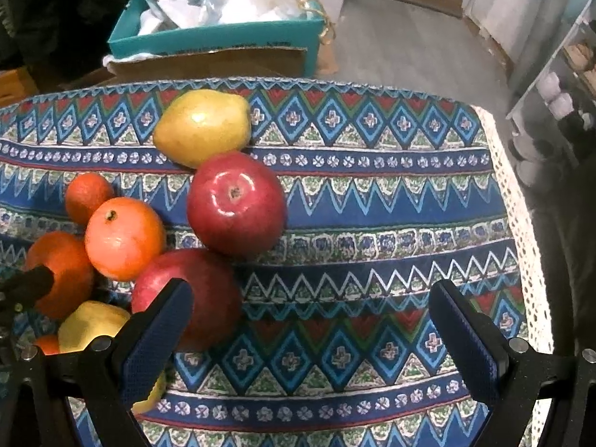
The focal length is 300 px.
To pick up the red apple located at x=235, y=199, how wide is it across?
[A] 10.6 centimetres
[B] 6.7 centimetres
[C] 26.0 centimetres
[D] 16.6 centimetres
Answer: B
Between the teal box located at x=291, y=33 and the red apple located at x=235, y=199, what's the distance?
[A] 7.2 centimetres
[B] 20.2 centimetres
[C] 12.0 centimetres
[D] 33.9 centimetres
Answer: D
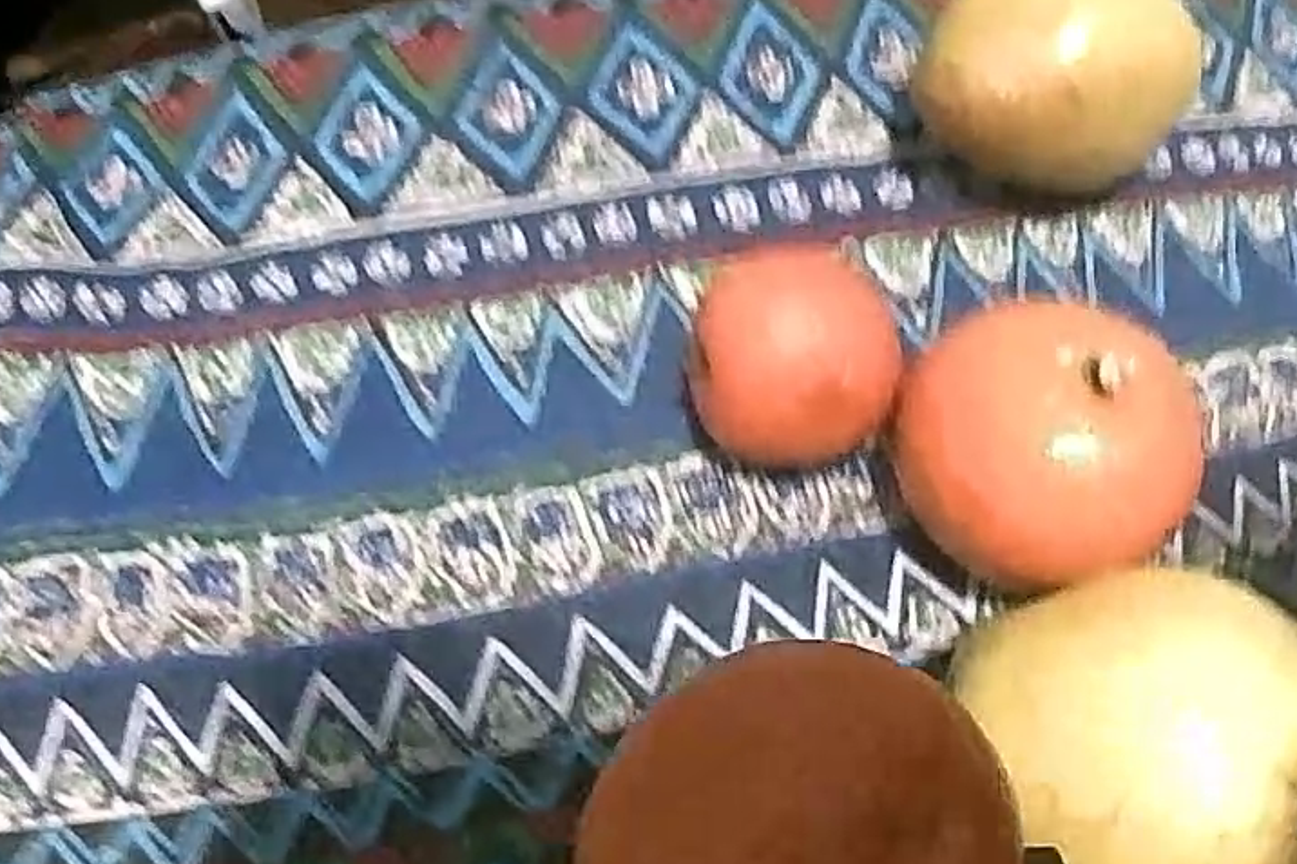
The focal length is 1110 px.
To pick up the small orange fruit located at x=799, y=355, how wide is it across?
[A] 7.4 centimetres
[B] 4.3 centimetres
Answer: B
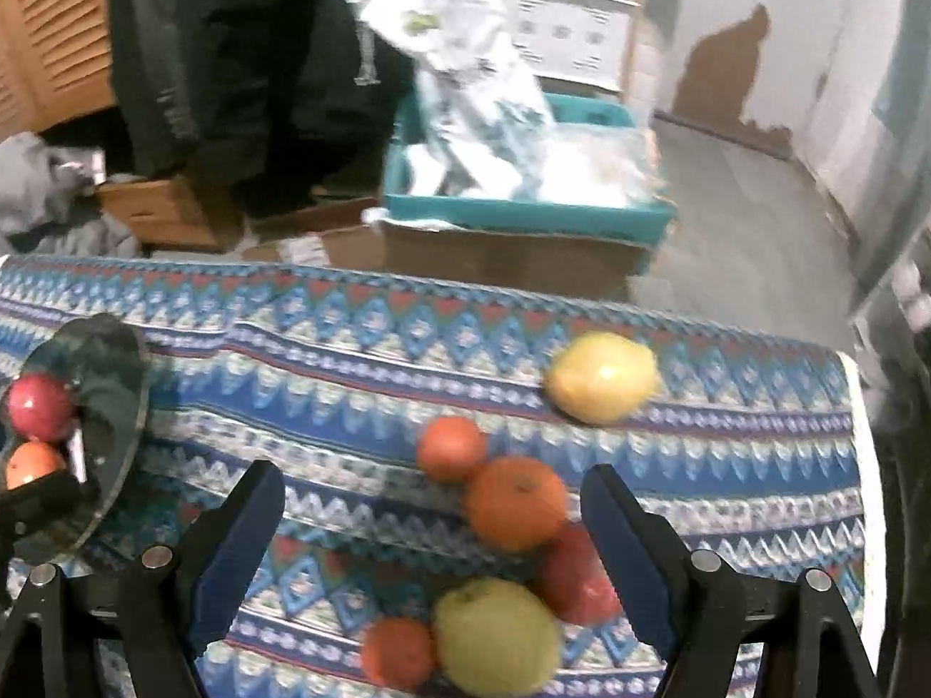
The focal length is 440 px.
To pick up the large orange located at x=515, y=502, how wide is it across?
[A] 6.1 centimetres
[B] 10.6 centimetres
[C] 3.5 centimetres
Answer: A
